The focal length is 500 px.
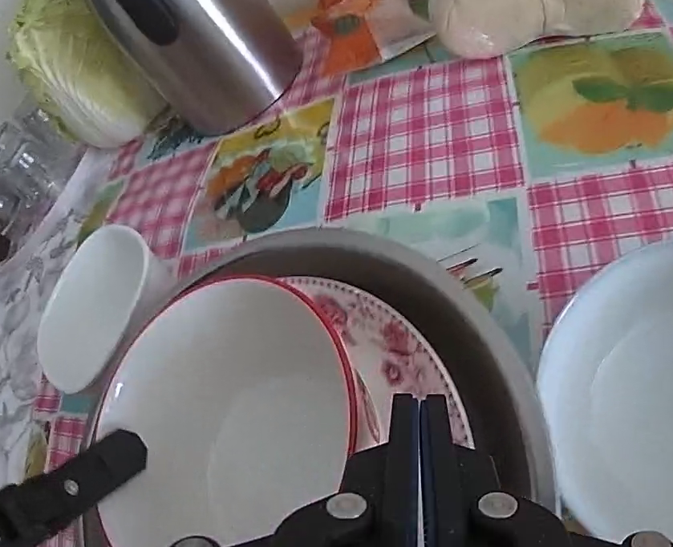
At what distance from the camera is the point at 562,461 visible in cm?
13.5

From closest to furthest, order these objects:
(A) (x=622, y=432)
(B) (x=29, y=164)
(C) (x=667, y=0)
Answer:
(A) (x=622, y=432) → (C) (x=667, y=0) → (B) (x=29, y=164)

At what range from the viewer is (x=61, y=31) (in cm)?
36.2

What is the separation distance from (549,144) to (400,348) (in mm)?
157

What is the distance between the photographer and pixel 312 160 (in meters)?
0.340

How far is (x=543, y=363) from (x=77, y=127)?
48.9 centimetres

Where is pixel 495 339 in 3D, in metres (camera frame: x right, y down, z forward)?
(0.052, 0.022, 0.155)

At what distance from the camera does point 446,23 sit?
0.945ft

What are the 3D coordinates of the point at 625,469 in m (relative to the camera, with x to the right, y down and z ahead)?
(0.101, 0.071, 0.144)

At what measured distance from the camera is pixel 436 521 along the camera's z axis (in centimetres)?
7.3

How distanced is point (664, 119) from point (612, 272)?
143 mm

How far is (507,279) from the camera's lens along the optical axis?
0.755 feet

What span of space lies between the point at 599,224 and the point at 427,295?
11.0 centimetres

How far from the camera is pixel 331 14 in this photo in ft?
1.172

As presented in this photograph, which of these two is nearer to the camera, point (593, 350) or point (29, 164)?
point (593, 350)

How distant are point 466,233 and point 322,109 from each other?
0.172 m

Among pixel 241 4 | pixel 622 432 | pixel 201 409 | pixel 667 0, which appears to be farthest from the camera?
pixel 241 4

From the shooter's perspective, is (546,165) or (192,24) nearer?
(546,165)

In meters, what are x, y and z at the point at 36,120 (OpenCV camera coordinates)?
(-0.380, -0.186, 0.511)

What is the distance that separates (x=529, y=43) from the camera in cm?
30.1

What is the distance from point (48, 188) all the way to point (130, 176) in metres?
0.147

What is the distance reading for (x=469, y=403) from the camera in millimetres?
154

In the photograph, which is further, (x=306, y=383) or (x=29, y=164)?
(x=29, y=164)
